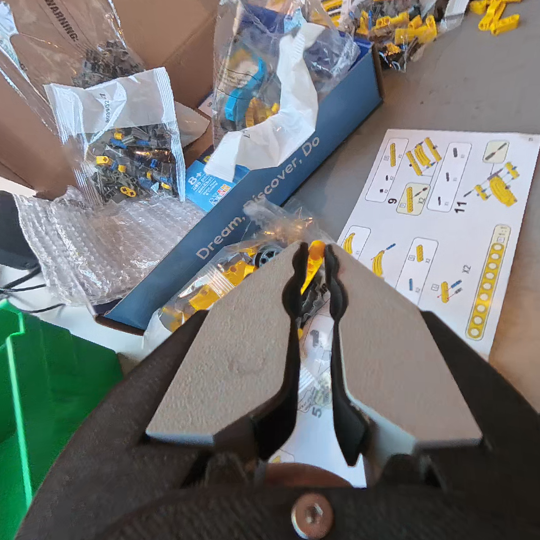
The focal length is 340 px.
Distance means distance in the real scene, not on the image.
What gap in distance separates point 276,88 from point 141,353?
27.0 centimetres

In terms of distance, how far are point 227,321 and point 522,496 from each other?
0.236ft

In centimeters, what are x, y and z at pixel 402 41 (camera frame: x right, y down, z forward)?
(13.6, -22.9, 33.1)

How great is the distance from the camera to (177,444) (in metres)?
0.066

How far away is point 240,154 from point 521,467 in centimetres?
24.8

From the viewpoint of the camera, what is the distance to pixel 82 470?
0.208 ft

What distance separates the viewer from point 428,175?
0.272 metres

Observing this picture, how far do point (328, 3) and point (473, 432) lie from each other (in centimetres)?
53.1

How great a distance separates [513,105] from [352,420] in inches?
12.63

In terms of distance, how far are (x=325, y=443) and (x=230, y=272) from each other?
0.139m

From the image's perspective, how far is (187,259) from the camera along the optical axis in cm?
29.8

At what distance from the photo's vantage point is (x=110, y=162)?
1.286ft

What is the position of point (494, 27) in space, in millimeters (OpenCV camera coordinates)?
(213, -227, 298)

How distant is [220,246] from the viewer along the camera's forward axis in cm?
31.2

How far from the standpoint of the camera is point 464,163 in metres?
0.262

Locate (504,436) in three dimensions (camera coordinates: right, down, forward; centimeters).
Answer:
(4.5, 3.1, 5.8)

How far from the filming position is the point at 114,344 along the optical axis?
0.351 metres

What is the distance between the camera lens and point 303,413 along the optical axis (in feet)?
0.763
